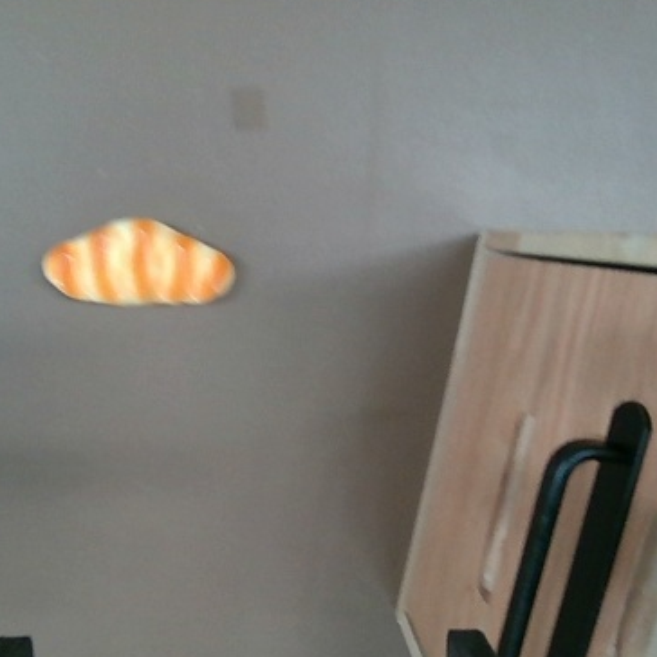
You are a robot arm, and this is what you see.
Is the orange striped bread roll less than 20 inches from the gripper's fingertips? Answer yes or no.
yes
